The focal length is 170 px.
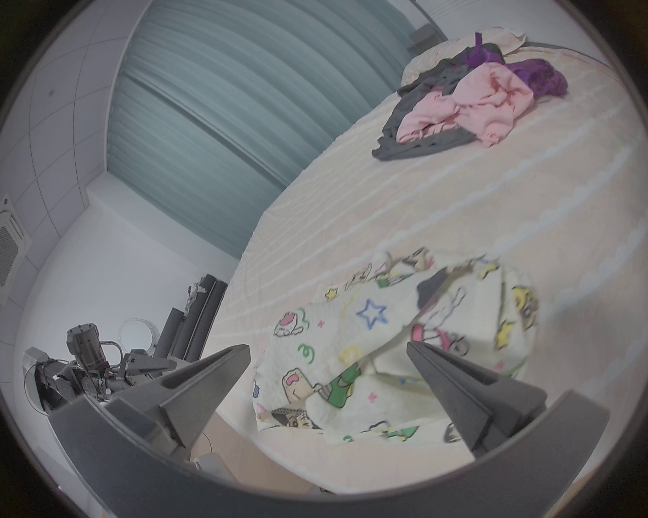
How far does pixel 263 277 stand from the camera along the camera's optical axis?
59.3 centimetres

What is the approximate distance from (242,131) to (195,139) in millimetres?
532

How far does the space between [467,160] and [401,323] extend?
26.8 cm

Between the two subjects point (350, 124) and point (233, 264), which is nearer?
point (350, 124)

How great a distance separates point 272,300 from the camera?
1.435ft

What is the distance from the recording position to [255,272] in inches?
27.40

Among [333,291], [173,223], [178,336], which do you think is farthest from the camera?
[173,223]

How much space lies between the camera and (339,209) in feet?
1.386

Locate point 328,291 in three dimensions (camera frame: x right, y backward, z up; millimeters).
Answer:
(9, -278, -50)

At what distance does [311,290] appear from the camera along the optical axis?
33.0 cm

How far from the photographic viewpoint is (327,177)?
663 millimetres

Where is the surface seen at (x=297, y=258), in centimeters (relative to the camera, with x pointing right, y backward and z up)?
(-6.9, -45.9, 0.5)

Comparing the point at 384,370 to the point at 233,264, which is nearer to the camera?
the point at 384,370

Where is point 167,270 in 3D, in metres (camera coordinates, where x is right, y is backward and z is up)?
(-2.174, -1.928, -0.149)

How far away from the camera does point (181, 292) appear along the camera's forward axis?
79.26 inches

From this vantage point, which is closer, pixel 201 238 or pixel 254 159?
pixel 254 159

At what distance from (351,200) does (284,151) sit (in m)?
1.356

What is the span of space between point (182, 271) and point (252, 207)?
1.455 m

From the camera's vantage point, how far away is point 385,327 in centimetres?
12.9

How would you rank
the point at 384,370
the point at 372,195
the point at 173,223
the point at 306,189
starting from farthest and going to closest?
the point at 173,223
the point at 306,189
the point at 372,195
the point at 384,370

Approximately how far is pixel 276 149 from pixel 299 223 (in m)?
1.202

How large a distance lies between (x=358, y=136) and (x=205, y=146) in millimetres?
1548

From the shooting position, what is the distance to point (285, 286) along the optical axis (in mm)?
422
